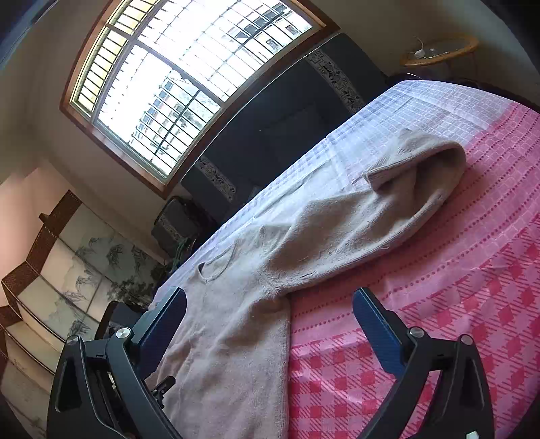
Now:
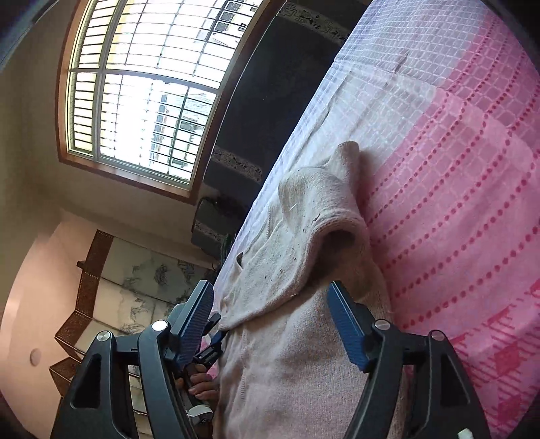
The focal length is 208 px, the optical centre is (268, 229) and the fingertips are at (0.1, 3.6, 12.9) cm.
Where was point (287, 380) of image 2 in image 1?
[223, 353]
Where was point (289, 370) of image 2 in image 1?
[226, 347]
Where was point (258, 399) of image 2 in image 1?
[199, 368]
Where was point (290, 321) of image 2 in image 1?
[233, 318]
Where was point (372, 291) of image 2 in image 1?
[281, 312]
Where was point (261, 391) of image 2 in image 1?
[202, 363]
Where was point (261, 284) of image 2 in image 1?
[217, 292]
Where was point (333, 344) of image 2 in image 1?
[257, 333]
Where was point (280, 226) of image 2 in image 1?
[240, 258]
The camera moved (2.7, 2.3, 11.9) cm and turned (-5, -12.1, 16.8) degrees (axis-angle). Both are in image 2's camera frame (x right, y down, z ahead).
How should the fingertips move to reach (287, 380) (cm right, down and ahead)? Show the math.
In image 1: (223, 353)
Lens distortion: large, but it mostly cancels out here
Corrected for the turn = (223, 353) rotated by (5, 12.1, -16.8) degrees = (301, 330)
Parallax in y = 330 - 380 = -50 px
Pixels from centre = 330 - 229 = 101 px
Depth = (focal length · move down - pixels from centre · move ahead) / parallax = (208 · 2.3 - 101 · 11.9) / (-50) = (478.4 - 1201.9) / (-50) = -723.5 / (-50) = 14.5 cm
Right of the camera ≈ 1.6 cm
Down from the camera ≈ 13.1 cm
Offset = (right, down, depth) - fingertips = (1.6, 13.1, 14.5) - (0.1, 3.6, 12.9) = (1.5, 9.5, 1.6) cm
Between the fingers? no
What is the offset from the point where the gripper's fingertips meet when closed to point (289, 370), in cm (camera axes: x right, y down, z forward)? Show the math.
In image 1: (226, 347)
Lens distortion: large, but it mostly cancels out here
Corrected for the turn = (226, 347) rotated by (5, 12.1, -16.8) degrees = (302, 324)
Parallax in y = 324 - 370 = -46 px
Pixels from centre = 324 - 229 = 95 px
Depth = (focal length · move down - pixels from centre · move ahead) / parallax = (208 · 2.3 - 95 · 11.9) / (-46) = (478.4 - 1130.5) / (-46) = -652.1 / (-46) = 14.2 cm
Right of the camera ≈ 1.7 cm
Down from the camera ≈ 11.6 cm
Offset = (right, down, depth) - fingertips = (1.7, 11.6, 14.2) - (0.1, 3.6, 12.9) = (1.6, 8.0, 1.3) cm
Between the fingers? no
